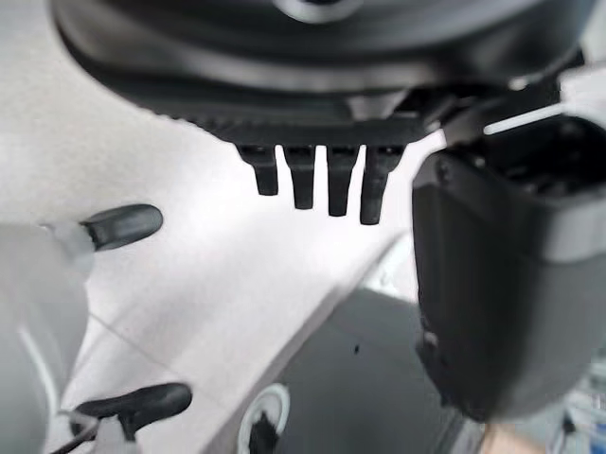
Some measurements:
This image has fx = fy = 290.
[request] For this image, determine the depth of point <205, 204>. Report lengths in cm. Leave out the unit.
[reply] 55.1
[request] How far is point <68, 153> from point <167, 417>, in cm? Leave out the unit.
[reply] 47.7
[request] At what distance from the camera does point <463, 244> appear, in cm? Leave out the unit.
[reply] 6.0
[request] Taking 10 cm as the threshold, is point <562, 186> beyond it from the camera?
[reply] No.
